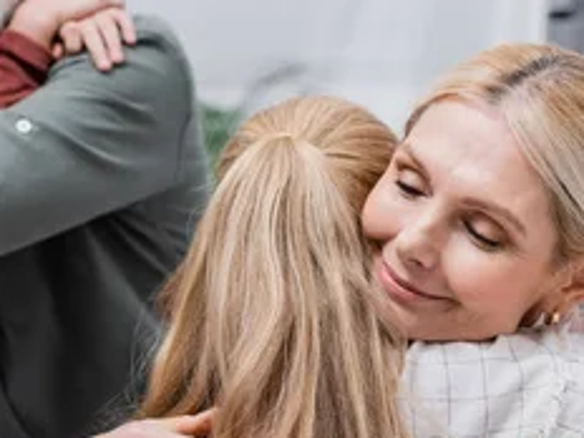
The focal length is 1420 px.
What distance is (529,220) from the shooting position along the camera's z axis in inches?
40.7

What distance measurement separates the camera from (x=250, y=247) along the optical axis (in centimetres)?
104

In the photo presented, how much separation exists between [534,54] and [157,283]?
657 mm

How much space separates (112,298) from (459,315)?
0.57 m

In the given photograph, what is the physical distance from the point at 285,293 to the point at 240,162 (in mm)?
120

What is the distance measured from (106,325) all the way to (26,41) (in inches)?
12.6

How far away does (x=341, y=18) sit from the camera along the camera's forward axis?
453cm

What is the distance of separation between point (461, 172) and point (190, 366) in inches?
10.2

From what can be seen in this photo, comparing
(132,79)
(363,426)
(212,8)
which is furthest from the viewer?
(212,8)

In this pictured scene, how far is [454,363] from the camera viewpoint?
1030mm

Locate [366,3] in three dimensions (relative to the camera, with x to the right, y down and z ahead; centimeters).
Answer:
(23, -68, 452)

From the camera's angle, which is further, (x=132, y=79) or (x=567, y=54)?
(x=132, y=79)

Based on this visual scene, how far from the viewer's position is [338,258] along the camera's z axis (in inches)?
41.2

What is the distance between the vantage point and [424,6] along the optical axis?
14.9ft

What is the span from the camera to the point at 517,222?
3.39 ft

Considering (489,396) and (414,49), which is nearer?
(489,396)

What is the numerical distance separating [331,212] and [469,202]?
10 cm

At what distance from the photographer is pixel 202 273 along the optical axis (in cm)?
108

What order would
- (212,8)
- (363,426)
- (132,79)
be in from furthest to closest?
(212,8), (132,79), (363,426)

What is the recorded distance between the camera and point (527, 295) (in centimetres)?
108

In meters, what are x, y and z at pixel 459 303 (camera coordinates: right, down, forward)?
(0.12, 0.06, 1.07)

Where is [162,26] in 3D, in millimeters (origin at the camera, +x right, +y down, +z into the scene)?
(-139, -206, 1517)

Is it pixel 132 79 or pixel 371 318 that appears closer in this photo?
pixel 371 318
